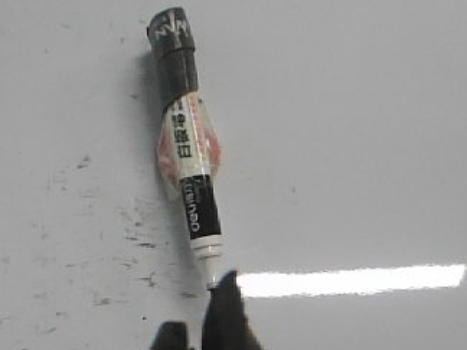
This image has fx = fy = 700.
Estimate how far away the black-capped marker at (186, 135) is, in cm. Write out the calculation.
Actual size ≈ 12.0 cm
Endpoints: (175, 7), (198, 267)
Size in the image = √((198 − 175)² + (267 − 7)²) = 261 px
Distance from the camera = focal length × actual size / size in the image = 700 × 12.0 / 261 = 32.2 cm
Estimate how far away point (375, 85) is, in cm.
35.0
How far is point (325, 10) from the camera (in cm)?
35.6
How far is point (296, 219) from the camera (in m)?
0.338
